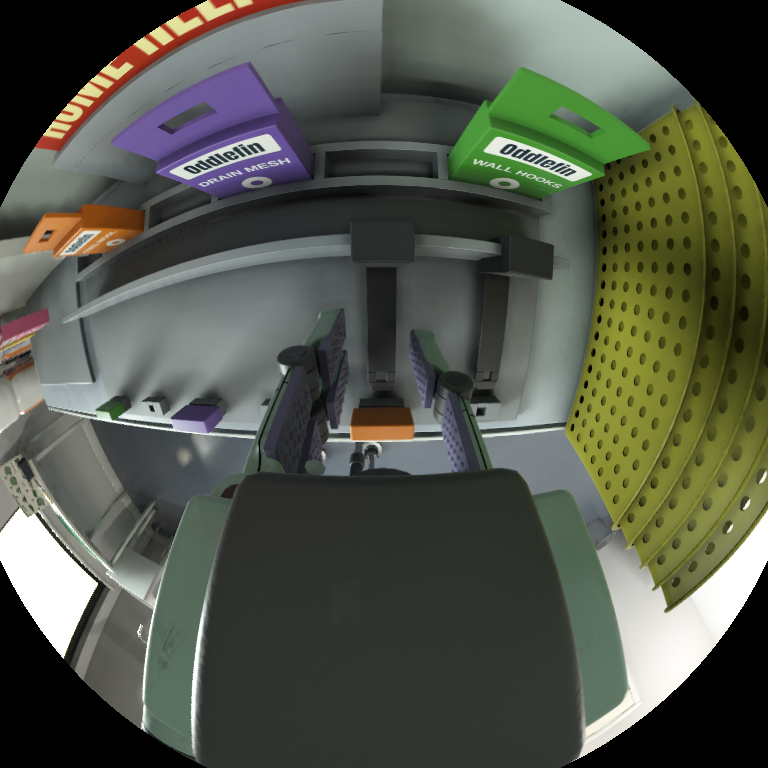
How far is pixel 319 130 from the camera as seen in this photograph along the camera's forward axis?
0.109 meters

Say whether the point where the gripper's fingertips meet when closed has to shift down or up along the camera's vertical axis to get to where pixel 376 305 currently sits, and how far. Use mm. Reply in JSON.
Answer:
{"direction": "up", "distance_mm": 34}

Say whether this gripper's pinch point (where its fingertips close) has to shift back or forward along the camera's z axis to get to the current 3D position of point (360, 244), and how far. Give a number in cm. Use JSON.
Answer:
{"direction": "back", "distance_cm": 3.4}

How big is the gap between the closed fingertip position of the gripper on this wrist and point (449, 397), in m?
0.051

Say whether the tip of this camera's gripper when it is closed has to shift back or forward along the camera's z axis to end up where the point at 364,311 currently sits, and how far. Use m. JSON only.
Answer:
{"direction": "forward", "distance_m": 0.030}

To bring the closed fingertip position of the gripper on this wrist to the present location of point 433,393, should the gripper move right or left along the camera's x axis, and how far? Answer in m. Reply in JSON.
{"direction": "right", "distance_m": 0.026}

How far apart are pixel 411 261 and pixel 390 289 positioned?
1.69 inches

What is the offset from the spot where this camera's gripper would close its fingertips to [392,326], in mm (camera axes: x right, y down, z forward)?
(8, -22, 21)

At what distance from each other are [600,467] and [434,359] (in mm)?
176

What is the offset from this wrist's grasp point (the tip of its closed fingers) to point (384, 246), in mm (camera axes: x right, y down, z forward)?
(3, -46, -33)

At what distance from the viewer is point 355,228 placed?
0.313 ft

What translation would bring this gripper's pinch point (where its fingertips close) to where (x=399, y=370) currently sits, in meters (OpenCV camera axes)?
(0.014, 0.004, 0.046)

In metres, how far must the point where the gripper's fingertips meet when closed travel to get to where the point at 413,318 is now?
0.050

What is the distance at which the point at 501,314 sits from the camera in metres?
0.151

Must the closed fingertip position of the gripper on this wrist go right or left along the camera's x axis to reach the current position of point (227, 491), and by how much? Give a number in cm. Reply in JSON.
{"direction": "left", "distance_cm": 3.0}

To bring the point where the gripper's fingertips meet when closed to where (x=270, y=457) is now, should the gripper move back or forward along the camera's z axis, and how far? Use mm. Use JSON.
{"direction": "back", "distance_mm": 75}

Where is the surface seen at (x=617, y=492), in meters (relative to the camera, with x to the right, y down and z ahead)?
(0.173, 0.080, 0.119)

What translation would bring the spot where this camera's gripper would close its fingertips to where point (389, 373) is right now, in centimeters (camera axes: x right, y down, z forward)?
(0.6, 0.6, 3.3)

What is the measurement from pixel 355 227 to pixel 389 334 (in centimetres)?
7.2

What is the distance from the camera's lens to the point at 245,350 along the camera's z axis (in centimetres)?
16.9
